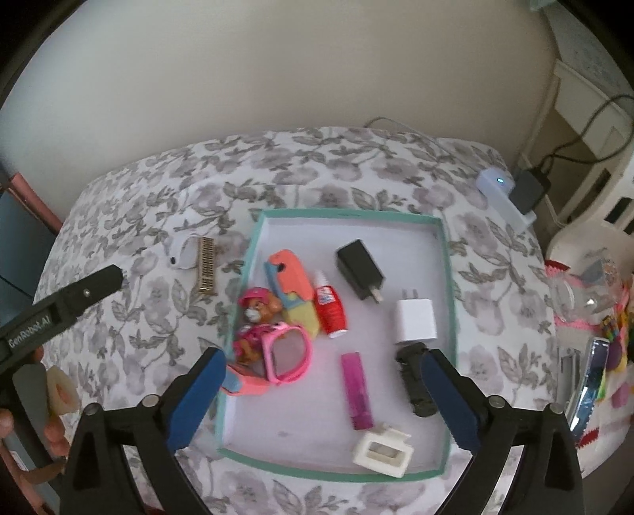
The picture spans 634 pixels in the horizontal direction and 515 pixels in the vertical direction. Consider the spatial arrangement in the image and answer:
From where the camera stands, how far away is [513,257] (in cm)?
27.2

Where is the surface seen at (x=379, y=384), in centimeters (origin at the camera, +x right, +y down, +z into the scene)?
(5.9, 10.8, 22.9)

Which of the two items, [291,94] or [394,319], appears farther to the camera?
[291,94]

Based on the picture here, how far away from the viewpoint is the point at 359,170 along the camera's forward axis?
35.6 centimetres

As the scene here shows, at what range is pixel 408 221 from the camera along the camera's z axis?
28.8cm

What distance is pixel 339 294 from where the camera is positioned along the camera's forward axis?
27.3cm

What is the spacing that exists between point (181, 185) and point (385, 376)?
1.562 feet

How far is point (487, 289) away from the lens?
259mm

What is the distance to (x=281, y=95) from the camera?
1.271 ft

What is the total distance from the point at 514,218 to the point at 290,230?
0.341 meters

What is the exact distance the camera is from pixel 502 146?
0.383 m

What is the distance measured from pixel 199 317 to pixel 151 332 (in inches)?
3.50

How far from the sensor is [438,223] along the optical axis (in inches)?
10.92

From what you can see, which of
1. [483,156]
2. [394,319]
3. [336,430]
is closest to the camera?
[336,430]

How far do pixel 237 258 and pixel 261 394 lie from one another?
0.582ft

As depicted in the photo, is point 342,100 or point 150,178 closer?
point 342,100

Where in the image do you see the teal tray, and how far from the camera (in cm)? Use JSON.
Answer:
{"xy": [443, 253], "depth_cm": 26.5}

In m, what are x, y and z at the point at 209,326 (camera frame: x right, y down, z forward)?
(-0.139, 0.059, 0.276)
